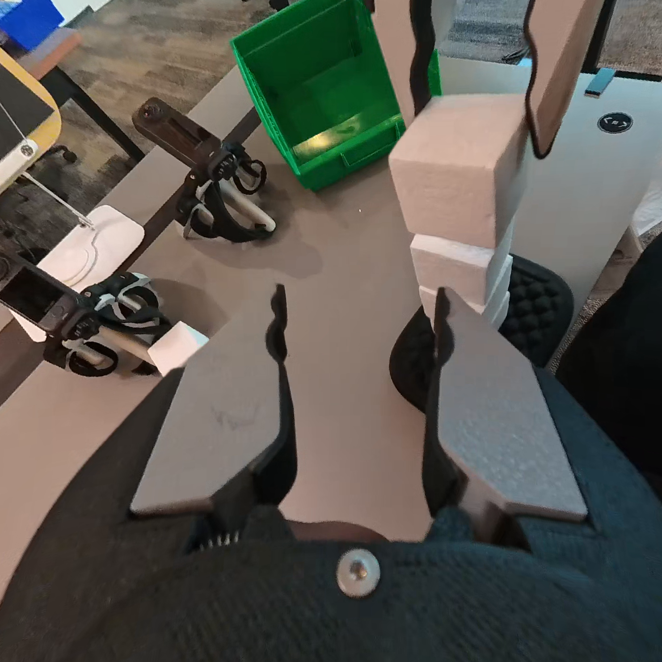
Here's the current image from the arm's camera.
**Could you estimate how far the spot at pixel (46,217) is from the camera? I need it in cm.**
About 232.4 centimeters.

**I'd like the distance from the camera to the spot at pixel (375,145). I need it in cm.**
It's 45.1 centimeters away.

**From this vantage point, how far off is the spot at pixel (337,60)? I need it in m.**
About 0.609 meters from the camera.

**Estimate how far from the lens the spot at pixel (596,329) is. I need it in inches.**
The spot at pixel (596,329) sits about 11.3 inches away.

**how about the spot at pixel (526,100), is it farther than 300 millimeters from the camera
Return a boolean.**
false

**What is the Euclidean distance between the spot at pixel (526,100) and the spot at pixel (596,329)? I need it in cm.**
roughly 23.1 centimeters

